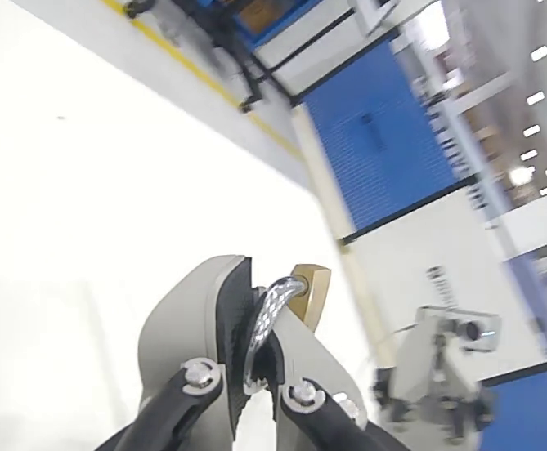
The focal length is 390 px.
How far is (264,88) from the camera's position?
3.426 m

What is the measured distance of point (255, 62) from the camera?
3.352m

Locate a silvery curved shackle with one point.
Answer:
(264,322)

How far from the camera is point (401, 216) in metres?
3.113

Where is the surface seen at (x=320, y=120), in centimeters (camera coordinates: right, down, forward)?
(41.3, -92.3, 369.8)

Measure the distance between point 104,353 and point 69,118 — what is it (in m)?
0.187

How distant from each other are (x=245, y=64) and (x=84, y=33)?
125.4 centimetres

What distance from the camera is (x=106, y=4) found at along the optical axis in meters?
1.883

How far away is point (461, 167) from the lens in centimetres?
296.6

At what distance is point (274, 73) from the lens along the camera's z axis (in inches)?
142.22

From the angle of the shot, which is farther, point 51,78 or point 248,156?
point 248,156

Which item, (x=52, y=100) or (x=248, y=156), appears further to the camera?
(x=248, y=156)

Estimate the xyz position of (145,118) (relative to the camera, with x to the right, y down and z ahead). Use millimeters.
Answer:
(-129, -106, 408)

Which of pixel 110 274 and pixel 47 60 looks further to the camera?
pixel 47 60

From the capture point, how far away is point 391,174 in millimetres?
3239

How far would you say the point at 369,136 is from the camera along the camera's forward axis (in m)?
3.405

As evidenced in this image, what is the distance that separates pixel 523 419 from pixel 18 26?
3.079 meters

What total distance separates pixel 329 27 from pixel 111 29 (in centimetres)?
173.6
